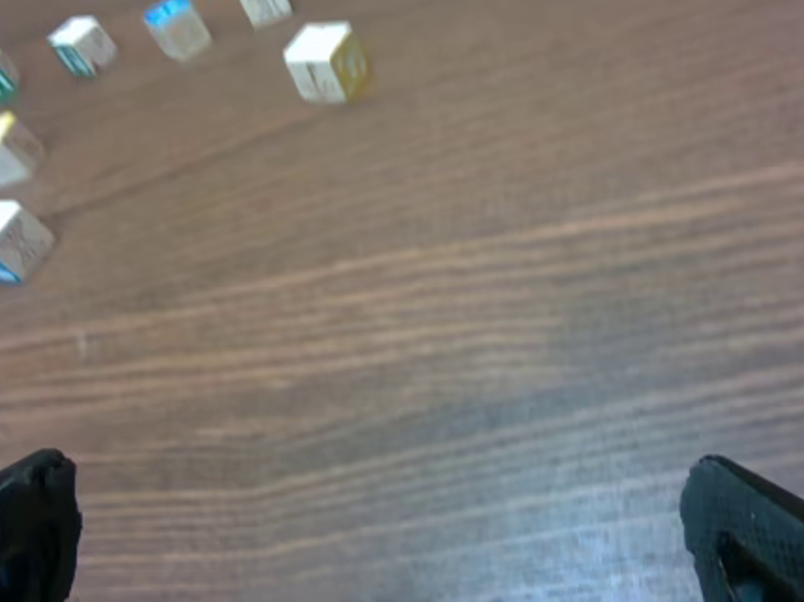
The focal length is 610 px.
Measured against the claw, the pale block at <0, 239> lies left.
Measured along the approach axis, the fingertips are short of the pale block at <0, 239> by 21.0cm.
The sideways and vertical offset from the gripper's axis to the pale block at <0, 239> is 20.0cm to the left and 4.5cm down.
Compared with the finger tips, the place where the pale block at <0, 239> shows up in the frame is higher.
